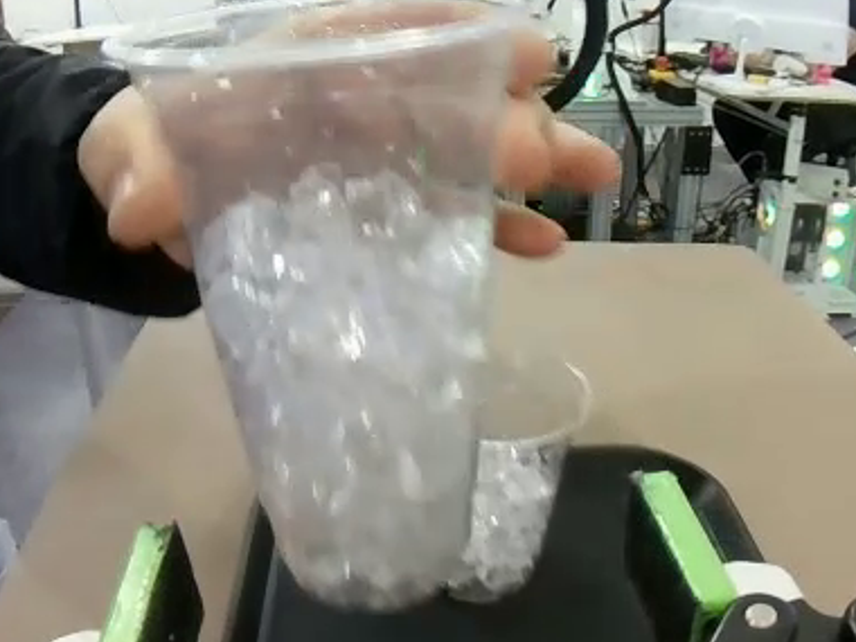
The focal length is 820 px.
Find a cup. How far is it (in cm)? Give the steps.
Pixel: (532, 411)
Opposite edges: (505, 595), (539, 356)
Size in the image = sqrt((539 - 505)^2 + (595 - 356)^2) = 241 px
True size ≈ 11.8 cm
Distance from the camera = focal length * true size / size in the image = 820 * 11.8 / 241 = 40.1 cm
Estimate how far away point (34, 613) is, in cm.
36.0
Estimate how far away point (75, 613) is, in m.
0.36
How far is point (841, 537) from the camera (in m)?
0.40
